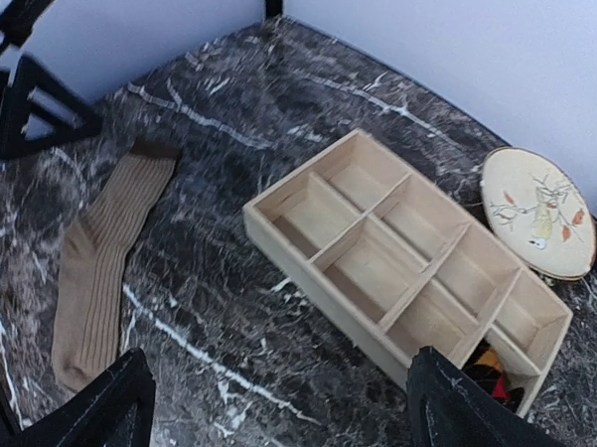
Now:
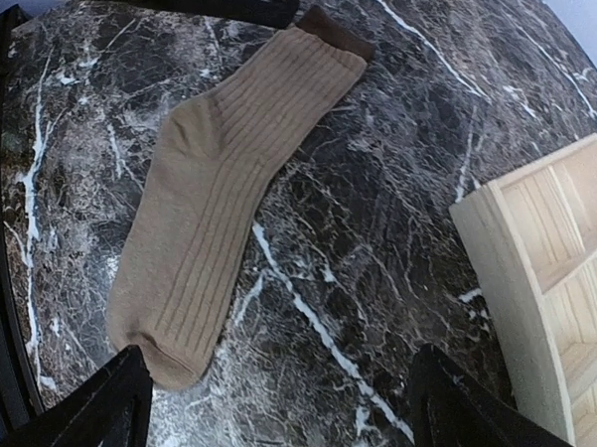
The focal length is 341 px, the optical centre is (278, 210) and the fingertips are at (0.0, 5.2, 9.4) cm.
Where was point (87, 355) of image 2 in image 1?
[47, 395]
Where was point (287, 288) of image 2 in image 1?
[149, 317]
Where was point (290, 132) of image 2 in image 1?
[133, 225]
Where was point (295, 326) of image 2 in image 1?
[160, 339]
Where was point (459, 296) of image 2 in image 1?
[271, 288]
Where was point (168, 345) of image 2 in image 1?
[89, 370]
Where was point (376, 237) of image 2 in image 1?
[199, 270]
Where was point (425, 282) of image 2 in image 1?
[241, 287]
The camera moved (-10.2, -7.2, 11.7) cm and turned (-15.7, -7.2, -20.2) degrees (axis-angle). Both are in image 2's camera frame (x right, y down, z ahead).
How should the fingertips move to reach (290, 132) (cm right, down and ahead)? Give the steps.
Same point in image 1: (133, 225)
Lens distortion: too large to triangulate
Estimated depth ≈ 23.4 cm
Right of the camera = (x - centre x) × depth / focal length = (290 - 278) × 23.4 / 341 = 0.8 cm
Down from the camera = (y - centre y) × depth / focal length = (132 - 210) × 23.4 / 341 = -5.4 cm
From the fingertips = (right, down, depth) - fingertips = (0.8, -5.4, 23.4) - (0.0, 5.2, 9.4) = (0.8, -10.6, 14.0) cm
Between the fingers? no
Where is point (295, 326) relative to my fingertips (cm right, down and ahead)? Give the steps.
Same point in image 1: (160, 339)
Lens distortion: noticeable, but triangulation still works here
Without the rotation = (160, 339) rotated by (15.7, 7.2, 20.2) degrees = (192, 202)
Disparity in y = 202 - 326 = -124 px
Pixels from centre = 202 - 210 = -8 px
Depth = (focal length × move down - pixels from centre × move ahead) / disparity = (341 × (-7.2) - (-8) × 11.7) / (-124) = (-2455.2 - (-93.6)) / (-124) = -2361.6 / (-124) = 19.0 cm
Right of the camera ≈ 1.0 cm
Down from the camera ≈ 6.8 cm
From the fingertips = (right, down, depth) - fingertips = (1.0, 6.8, 19.0) - (0.0, 5.2, 9.4) = (1.0, 1.6, 9.6) cm
Between the fingers? no
